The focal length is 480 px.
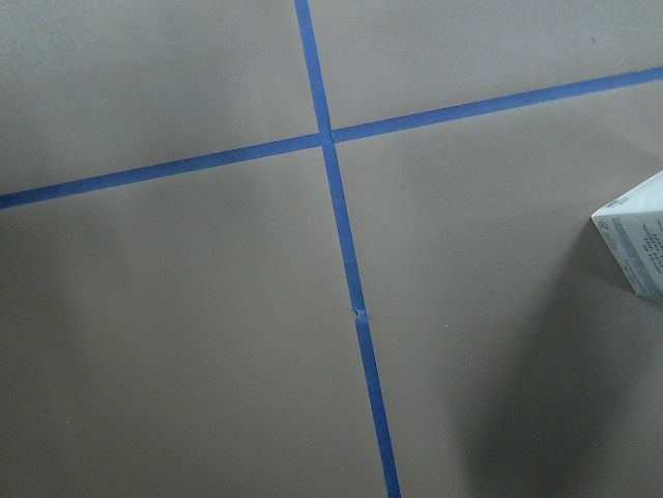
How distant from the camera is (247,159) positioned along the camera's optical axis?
1.172ft

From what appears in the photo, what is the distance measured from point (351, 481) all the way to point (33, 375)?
255 mm

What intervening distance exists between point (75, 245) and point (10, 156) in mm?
82

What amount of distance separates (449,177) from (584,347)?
0.529 ft

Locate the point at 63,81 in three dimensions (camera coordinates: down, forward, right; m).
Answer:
(-0.127, 0.357, -0.199)

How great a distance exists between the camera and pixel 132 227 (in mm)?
360

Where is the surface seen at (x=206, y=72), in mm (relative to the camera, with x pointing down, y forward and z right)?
(-132, 355, -92)

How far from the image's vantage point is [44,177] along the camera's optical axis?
360mm

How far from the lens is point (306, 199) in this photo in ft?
1.172

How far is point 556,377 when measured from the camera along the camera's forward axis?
0.359 metres

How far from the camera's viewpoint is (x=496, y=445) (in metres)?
0.362

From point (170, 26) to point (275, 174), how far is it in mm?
133

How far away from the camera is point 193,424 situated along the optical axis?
365 mm

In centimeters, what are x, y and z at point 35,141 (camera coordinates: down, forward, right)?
(-8.2, 35.9, -22.1)

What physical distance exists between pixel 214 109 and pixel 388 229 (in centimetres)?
15.6

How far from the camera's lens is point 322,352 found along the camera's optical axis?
0.361 metres

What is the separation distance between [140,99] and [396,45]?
0.192 meters

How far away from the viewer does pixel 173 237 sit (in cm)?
36.0
